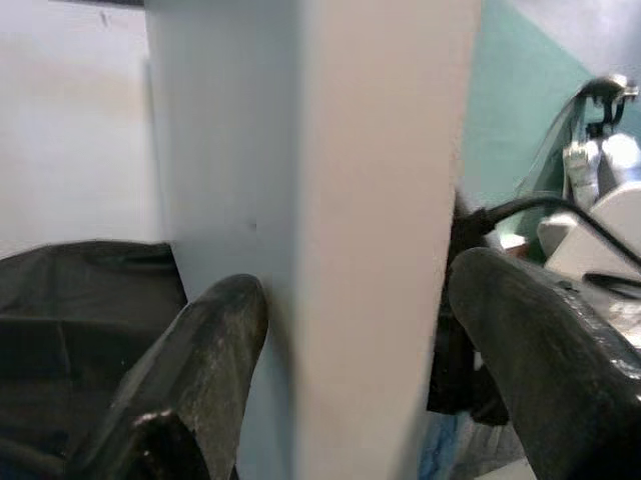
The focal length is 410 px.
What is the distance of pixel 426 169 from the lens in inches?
3.46

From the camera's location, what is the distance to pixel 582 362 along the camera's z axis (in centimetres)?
6.1

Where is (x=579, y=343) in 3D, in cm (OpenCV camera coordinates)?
(4.0, 1.6, 6.3)

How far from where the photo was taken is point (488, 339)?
84 mm

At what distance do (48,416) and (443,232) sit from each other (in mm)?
305

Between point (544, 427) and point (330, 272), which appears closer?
point (544, 427)

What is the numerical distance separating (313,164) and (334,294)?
29mm

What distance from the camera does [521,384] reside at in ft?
0.239

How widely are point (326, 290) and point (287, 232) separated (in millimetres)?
15

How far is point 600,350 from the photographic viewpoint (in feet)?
0.200

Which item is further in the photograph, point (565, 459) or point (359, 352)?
point (359, 352)

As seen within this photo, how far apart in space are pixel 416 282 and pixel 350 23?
0.186 ft

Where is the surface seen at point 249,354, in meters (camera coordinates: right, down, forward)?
(-0.015, 0.024, 0.084)

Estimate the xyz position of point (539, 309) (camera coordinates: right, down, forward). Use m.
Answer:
(0.038, 0.012, 0.071)

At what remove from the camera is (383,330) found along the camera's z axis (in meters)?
0.096

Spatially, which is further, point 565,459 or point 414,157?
point 414,157

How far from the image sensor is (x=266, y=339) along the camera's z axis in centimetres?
10.8

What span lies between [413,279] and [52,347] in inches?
14.22

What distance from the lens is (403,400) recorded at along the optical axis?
0.104 meters

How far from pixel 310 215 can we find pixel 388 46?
36mm

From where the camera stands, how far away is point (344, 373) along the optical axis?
0.317 ft
